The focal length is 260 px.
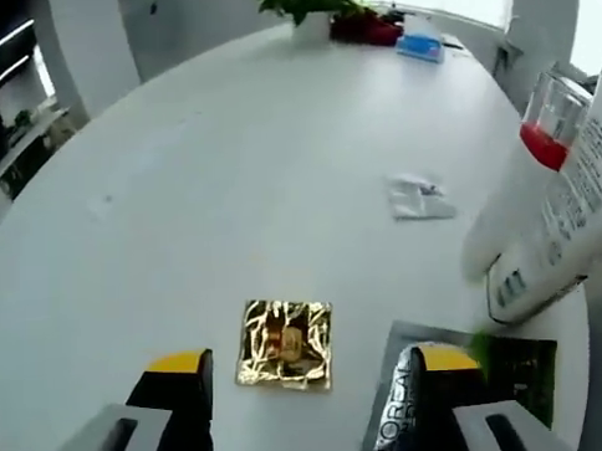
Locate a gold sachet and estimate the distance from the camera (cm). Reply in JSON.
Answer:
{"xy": [286, 344], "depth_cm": 16.4}

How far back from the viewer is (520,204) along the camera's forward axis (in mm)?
106

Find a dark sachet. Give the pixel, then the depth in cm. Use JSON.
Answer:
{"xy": [464, 399], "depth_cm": 5.8}

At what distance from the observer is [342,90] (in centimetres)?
42.7

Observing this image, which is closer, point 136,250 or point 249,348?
point 249,348

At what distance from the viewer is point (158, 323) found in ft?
0.588

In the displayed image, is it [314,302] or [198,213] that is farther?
[198,213]

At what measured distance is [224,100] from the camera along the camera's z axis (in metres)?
0.449

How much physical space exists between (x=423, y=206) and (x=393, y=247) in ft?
0.193

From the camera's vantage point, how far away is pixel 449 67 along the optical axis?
56.5 centimetres

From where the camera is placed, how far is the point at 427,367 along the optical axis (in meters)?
0.081

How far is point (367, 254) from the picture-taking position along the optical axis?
8.05 inches

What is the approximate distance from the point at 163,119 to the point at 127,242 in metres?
0.315

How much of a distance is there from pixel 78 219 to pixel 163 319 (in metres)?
0.248

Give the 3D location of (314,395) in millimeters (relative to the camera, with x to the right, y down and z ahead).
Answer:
(8, 106, 140)

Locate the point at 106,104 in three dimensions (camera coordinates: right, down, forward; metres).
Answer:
(-1.812, -1.155, 1.772)

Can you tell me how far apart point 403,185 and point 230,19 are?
103.12 inches

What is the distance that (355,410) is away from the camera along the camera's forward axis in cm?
13.1

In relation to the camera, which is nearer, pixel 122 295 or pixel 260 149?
pixel 122 295
